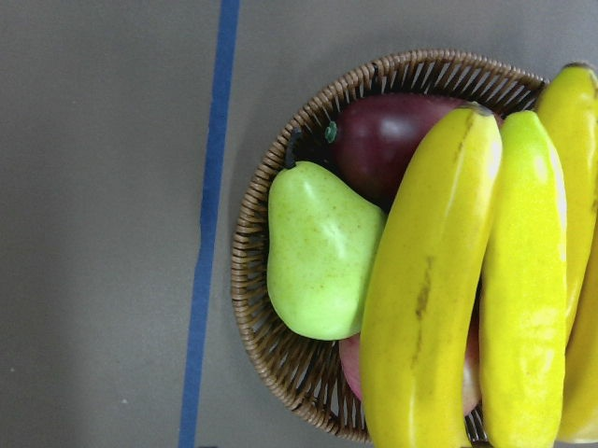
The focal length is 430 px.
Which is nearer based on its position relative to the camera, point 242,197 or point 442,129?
point 442,129

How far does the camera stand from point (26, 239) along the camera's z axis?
0.230 metres

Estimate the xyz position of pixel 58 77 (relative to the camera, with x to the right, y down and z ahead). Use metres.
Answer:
(-0.124, -0.074, 0.221)

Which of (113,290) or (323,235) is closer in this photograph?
(323,235)

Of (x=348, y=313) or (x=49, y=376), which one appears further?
(x=49, y=376)

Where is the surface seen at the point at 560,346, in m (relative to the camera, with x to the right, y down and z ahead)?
(0.109, 0.052, 0.180)

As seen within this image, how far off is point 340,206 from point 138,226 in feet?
0.388

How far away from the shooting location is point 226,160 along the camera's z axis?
250mm

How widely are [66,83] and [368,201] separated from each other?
0.167 metres

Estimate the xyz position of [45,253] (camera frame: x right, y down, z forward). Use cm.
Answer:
(-13.8, 1.7, 23.4)

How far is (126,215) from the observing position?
24.1cm

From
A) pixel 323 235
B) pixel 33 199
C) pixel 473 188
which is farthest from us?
pixel 33 199

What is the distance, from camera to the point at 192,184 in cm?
24.7

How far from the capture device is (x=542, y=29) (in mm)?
286

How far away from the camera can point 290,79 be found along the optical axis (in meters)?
0.250

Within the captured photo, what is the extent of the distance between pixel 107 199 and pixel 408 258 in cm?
16.4

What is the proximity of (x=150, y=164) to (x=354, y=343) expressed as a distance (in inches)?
5.77

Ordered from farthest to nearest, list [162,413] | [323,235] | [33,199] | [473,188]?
1. [162,413]
2. [33,199]
3. [323,235]
4. [473,188]

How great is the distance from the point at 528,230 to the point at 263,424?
20.8 cm

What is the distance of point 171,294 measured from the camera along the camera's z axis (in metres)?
0.255

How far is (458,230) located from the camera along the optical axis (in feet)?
0.559

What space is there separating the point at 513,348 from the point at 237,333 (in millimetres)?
158

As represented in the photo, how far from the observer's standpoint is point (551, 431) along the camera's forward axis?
186mm
